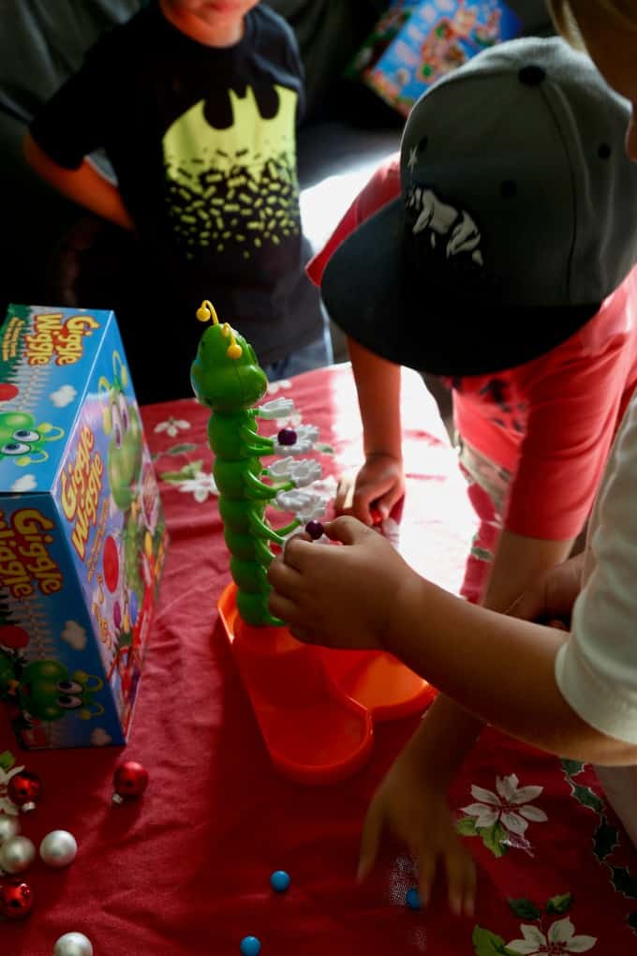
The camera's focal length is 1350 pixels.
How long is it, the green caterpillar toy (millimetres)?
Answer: It's 236 millimeters long.
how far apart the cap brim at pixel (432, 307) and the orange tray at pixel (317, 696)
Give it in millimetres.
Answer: Roughly 313 millimeters.
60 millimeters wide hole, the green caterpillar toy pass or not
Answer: No
